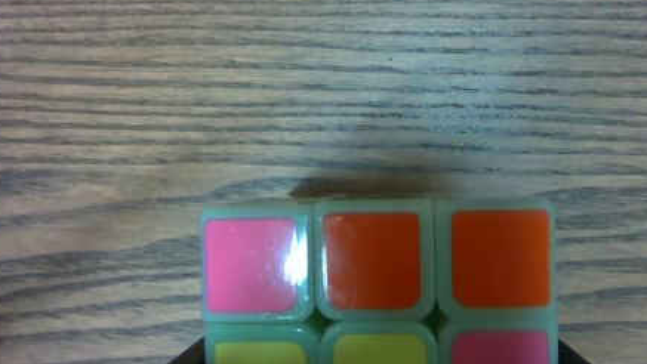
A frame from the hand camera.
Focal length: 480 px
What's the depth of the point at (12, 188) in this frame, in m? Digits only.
0.146
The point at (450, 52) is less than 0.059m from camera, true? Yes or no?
No
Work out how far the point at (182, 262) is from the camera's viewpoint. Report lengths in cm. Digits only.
13.7
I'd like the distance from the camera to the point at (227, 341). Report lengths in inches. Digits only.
3.0
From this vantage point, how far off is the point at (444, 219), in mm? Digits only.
72
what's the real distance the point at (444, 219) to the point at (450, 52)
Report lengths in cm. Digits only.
6.8
